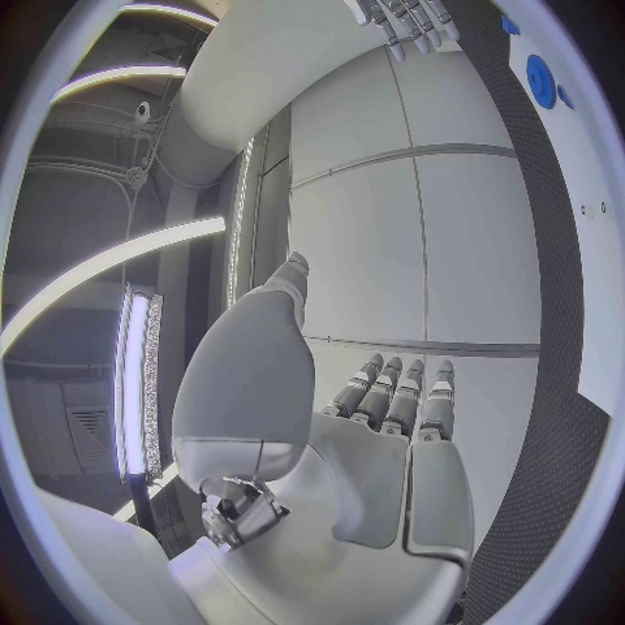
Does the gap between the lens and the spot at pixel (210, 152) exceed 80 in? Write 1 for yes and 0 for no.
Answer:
0
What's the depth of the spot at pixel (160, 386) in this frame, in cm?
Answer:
About 124.3 cm.
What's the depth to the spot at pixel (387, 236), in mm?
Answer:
About 739 mm.
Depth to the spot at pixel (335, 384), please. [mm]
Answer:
About 861 mm.
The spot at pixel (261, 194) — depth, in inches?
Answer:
About 54.6 in.
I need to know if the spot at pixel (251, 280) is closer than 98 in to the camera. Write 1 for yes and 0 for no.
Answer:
1
